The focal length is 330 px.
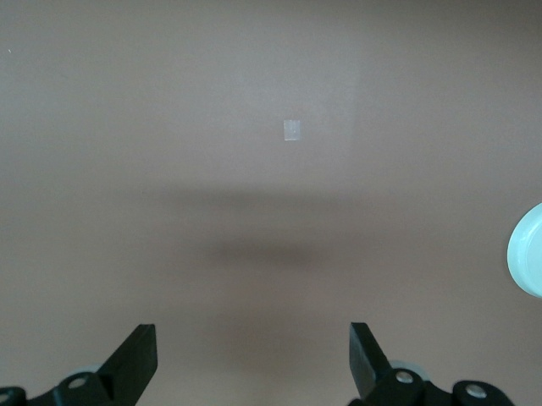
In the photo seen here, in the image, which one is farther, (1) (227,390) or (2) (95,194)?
(1) (227,390)

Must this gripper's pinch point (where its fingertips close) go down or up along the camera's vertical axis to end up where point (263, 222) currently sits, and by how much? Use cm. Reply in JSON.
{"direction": "up", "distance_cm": 3.6}

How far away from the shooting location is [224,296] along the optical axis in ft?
1.801

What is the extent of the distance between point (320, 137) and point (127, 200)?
0.319 meters

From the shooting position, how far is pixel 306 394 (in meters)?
0.584

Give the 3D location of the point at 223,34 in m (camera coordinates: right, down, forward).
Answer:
(-0.073, -0.250, 0.473)

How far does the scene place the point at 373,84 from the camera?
1.595ft

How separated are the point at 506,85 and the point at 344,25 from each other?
0.852ft

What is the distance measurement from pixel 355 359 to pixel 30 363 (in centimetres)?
66.6

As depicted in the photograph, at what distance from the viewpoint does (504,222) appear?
52.6 centimetres

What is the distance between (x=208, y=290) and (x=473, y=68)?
536mm

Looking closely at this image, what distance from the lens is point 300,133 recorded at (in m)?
0.499

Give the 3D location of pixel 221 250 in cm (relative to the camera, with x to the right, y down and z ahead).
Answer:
(-8.5, 7.2, 53.4)

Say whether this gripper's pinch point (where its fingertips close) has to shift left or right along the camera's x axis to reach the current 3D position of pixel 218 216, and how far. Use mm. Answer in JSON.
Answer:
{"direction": "left", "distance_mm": 77}

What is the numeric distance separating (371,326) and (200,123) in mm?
438

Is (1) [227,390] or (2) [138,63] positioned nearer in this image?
(2) [138,63]

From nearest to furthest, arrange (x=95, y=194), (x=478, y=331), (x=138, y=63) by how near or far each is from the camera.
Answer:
(x=138, y=63), (x=95, y=194), (x=478, y=331)

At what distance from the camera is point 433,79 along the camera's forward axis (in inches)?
19.10

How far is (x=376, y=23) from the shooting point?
470 mm

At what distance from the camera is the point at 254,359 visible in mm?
571

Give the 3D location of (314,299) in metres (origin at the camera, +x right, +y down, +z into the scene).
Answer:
(0.069, 0.156, 0.550)

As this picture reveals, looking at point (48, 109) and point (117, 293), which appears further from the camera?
point (117, 293)

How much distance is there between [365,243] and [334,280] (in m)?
0.080

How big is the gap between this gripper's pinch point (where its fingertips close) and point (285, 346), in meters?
0.442

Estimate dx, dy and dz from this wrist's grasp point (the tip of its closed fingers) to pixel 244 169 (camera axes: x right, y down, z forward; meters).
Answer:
(-0.035, -0.120, 0.345)

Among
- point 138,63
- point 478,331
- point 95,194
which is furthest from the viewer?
point 478,331

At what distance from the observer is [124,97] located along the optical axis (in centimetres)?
48.9
